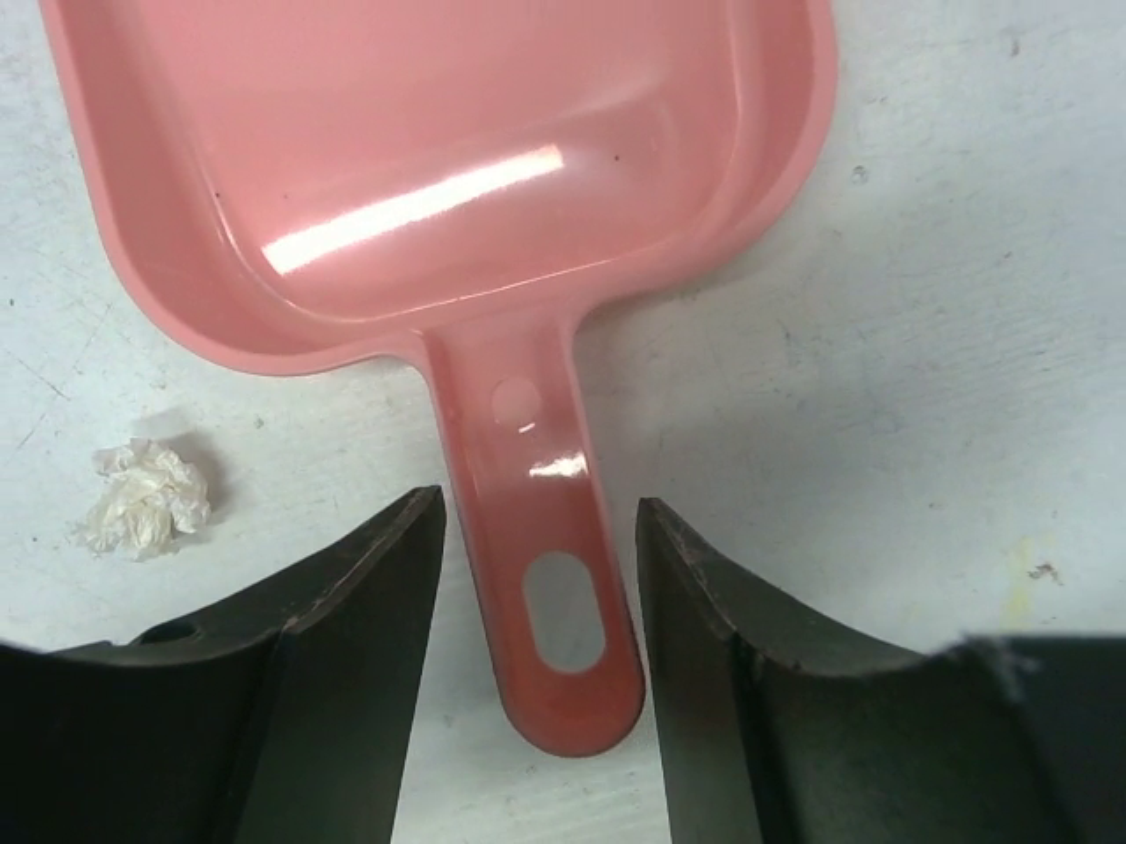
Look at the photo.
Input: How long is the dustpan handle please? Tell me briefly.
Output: It comes to about 0.080m.
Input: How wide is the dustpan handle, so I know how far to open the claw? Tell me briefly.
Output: About 0.025m.
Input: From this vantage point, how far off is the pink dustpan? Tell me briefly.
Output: 0.152m, roughly.
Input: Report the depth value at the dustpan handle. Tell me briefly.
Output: 0.127m or so.
